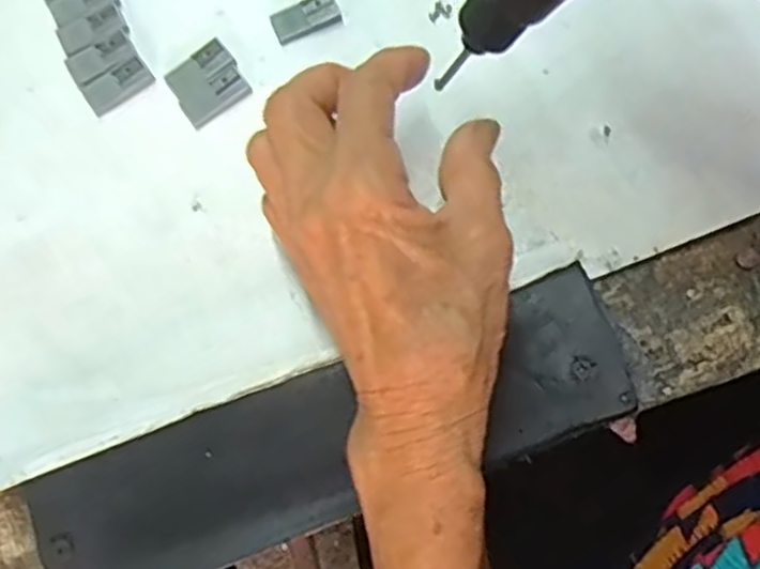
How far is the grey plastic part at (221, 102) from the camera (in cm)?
31.1
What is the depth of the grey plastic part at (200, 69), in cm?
31.4
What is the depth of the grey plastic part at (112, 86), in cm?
31.3
